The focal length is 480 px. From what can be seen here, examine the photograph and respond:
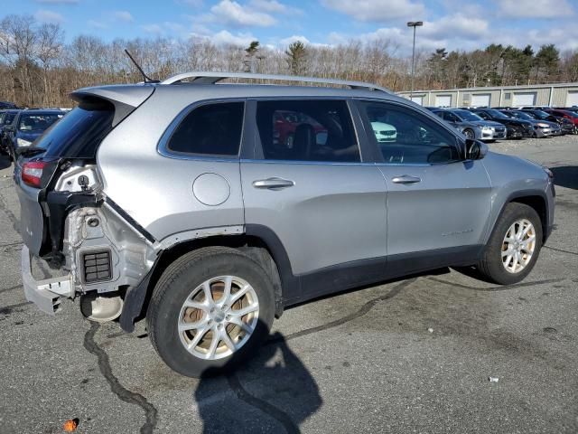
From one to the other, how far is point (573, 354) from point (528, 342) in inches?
11.9

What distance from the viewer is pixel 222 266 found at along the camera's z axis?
3088 millimetres

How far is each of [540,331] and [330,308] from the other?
1.71 m

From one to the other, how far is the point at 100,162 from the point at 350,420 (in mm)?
2105

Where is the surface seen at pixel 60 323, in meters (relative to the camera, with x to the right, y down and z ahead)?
(-1.92, 0.89, 4.04)

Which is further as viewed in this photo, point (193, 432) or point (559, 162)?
point (559, 162)

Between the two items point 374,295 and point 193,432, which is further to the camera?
point 374,295

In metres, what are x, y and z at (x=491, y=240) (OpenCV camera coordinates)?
(1.91, 0.22, 4.54)

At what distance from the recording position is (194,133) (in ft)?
10.3

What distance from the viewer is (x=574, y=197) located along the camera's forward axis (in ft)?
32.2

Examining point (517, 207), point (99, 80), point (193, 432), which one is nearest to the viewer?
point (193, 432)

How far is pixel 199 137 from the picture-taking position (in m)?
3.14

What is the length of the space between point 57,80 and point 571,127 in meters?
45.5

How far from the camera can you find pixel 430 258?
13.6 ft

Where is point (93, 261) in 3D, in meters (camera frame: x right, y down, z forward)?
(-1.19, 0.27, 2.94)

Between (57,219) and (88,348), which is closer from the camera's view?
(57,219)

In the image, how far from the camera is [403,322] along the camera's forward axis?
4047 millimetres

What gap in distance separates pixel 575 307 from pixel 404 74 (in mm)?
75378

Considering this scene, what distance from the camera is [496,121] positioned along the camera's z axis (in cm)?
2798

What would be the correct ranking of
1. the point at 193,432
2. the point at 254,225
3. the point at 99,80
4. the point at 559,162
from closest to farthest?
1. the point at 193,432
2. the point at 254,225
3. the point at 559,162
4. the point at 99,80

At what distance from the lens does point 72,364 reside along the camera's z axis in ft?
11.1

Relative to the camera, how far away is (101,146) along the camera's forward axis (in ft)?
9.53

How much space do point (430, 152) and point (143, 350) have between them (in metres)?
2.86
